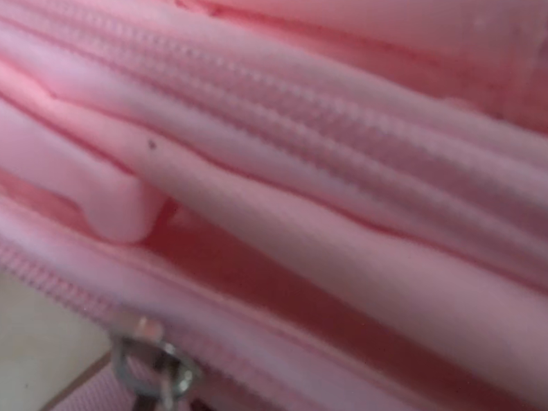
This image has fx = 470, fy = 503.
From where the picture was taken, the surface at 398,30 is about 75 millimetres away.
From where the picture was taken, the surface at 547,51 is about 69 millimetres away.
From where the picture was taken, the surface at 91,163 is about 67 millimetres away.
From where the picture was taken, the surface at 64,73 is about 65 millimetres away.
